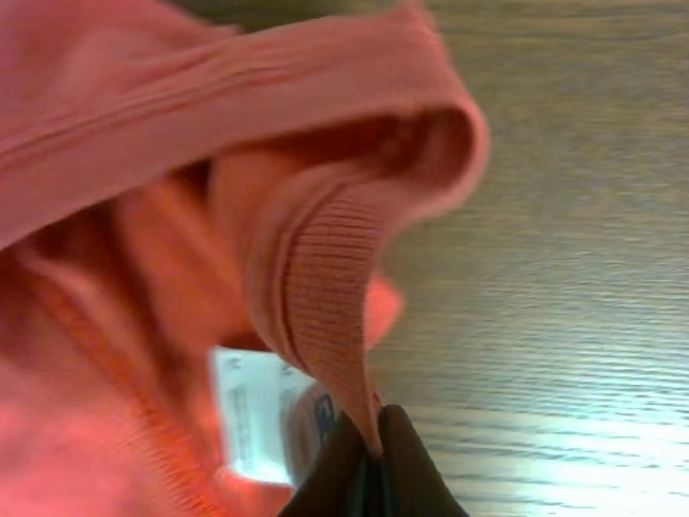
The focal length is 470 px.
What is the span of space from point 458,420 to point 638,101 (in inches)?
5.11

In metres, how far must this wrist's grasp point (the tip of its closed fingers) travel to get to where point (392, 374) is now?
0.079

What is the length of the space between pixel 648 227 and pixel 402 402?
0.108 metres

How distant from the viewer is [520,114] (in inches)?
6.20

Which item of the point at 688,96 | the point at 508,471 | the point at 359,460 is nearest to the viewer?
the point at 359,460

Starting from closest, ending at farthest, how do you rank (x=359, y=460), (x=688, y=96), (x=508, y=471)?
(x=359, y=460) < (x=688, y=96) < (x=508, y=471)

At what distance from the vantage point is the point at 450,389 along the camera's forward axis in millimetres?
171

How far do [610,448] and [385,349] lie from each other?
0.303ft

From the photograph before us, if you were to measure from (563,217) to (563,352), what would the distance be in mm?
49

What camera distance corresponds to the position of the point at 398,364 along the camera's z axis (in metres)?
0.172

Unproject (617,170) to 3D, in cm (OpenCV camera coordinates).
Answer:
(9.5, -3.1, 15.7)

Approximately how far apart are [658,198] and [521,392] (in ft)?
0.276

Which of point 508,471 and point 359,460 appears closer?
point 359,460

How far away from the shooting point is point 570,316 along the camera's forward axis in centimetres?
16.4

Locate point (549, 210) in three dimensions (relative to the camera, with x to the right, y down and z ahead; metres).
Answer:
(0.072, -0.017, 0.160)

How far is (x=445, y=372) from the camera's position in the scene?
0.171m

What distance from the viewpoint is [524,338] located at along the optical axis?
0.166m

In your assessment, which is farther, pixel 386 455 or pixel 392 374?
pixel 392 374

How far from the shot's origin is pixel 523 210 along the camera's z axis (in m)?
0.161

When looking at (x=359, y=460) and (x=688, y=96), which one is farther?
(x=688, y=96)

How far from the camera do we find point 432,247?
0.166 m

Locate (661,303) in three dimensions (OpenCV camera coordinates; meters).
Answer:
(0.114, 0.016, 0.160)

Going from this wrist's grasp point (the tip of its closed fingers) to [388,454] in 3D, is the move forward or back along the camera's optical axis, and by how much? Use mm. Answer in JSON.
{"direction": "back", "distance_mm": 24}

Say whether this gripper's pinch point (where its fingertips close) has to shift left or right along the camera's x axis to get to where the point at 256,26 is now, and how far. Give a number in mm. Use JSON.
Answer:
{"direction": "left", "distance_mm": 35}

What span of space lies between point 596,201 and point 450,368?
7.9 centimetres

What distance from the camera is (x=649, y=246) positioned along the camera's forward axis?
0.520 ft

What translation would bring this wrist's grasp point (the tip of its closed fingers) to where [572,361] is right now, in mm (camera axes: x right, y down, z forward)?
(78, 3, 71)
